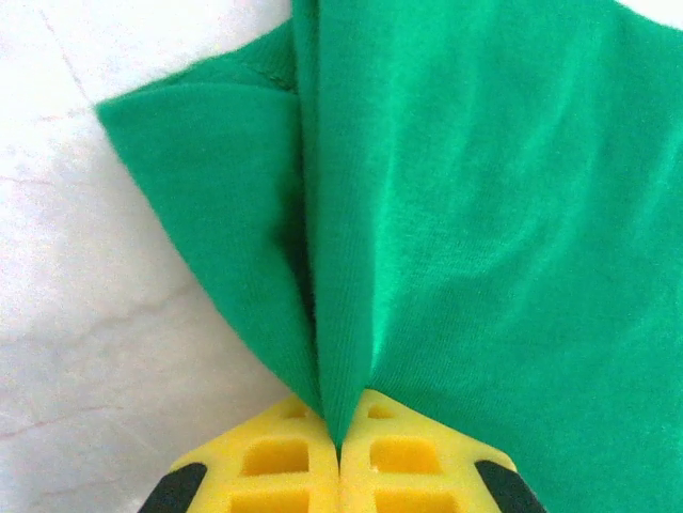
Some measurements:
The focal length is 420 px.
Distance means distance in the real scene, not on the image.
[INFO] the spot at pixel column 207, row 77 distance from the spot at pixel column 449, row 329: 74 millimetres
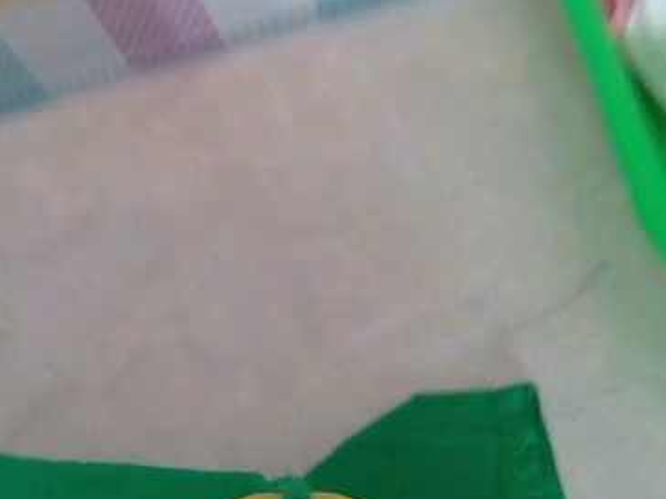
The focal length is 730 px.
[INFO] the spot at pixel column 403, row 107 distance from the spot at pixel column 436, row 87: 26 millimetres
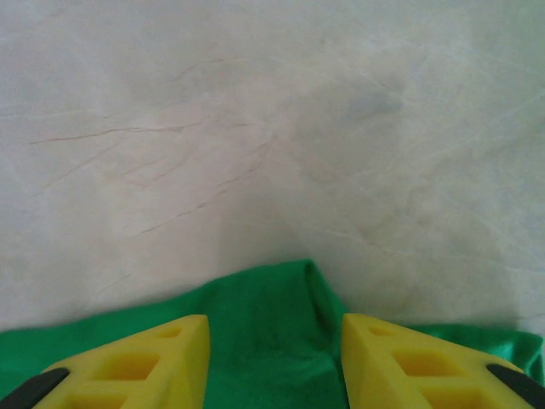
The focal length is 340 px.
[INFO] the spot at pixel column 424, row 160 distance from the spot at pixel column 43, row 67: 116 millimetres
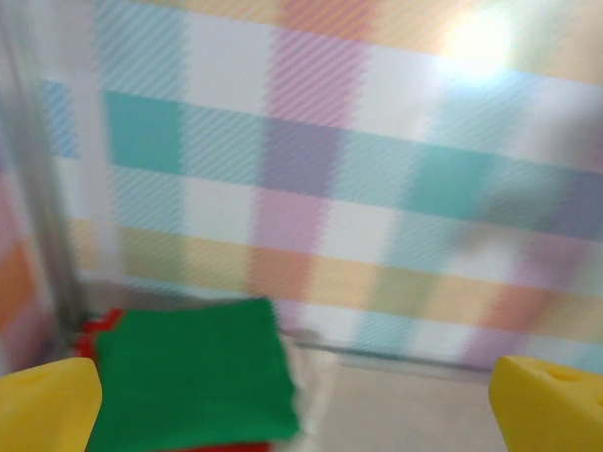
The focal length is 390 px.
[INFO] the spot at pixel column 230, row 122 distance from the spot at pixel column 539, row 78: 318 millimetres
